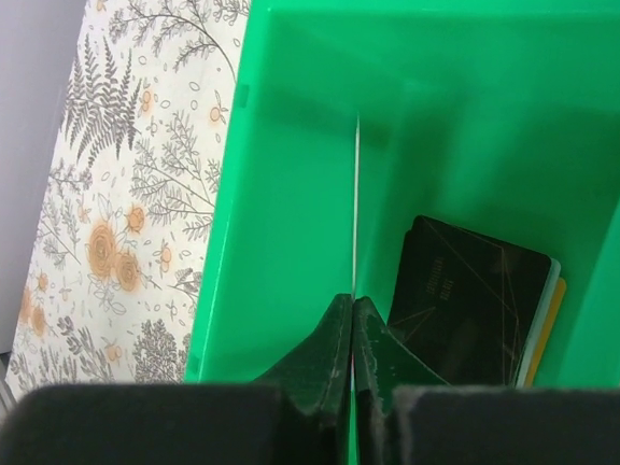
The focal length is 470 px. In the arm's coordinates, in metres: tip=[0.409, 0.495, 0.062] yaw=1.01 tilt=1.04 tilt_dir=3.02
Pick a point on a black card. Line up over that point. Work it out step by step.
Black card: pixel (470, 278)
Where the gripper would land: (417, 296)
Gap right in the picture ≈ 0.022 m
Gap up in the picture ≈ 0.008 m
Picture right, in the arm's axes = (cos(yaw), sin(yaw)) = (cos(1.01), sin(1.01)) = (0.532, 0.847)
Picture up, in the arm's axes = (-sin(yaw), cos(yaw)) = (-0.847, 0.532)
Move = gap right × picture right + gap up × picture up = 0.022 × (0.532, 0.847) + 0.008 × (-0.847, 0.532) = (0.005, 0.023) m
Target = tip + move = (0.409, 0.495) + (0.005, 0.023) = (0.414, 0.518) m
Length of the move = √(0.005² + 0.023²) = 0.024 m
Already lined up (within 0.02 m)? 0.024 ≥ 0.02, so no
